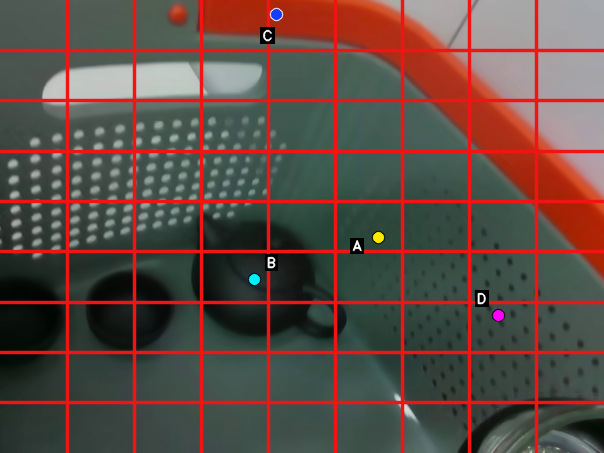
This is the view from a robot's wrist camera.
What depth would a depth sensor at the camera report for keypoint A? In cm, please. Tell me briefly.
It's roughly 35.9 centimetres from the lens.
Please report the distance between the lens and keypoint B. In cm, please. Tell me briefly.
Maybe 34.6 centimetres.
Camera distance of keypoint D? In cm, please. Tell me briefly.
Depth: 30.1 centimetres.
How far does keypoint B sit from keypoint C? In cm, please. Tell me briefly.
They're about 15.2 centimetres apart.
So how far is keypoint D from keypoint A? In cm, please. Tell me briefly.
Just about 8.9 centimetres.
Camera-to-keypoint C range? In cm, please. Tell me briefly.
Roughly 27.8 centimetres.
